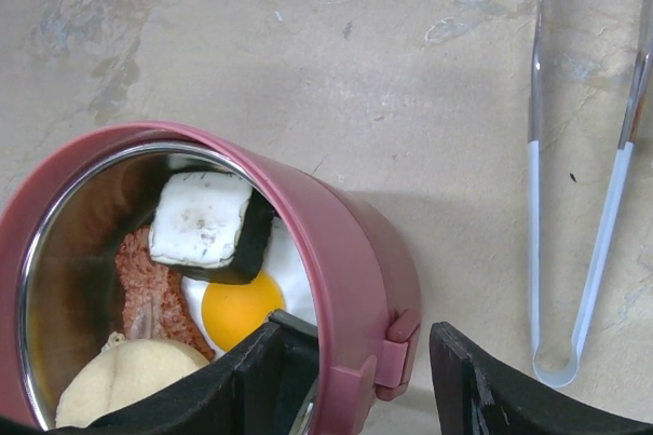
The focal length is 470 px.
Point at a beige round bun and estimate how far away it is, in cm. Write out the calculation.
Pixel: (138, 366)
Opposite edges: (59, 400), (176, 342)
Size in the image = √((176 - 59)² + (400 - 342)²) = 131 px
Real size ≈ 4.6 cm
Depth = focal length × real size / size in the image = 470 × 4.6 / 131 = 16.5 cm
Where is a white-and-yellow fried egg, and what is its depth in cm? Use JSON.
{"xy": [230, 307], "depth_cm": 19.4}
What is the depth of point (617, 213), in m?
0.255
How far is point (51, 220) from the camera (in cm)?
17.9
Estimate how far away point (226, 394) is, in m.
0.095
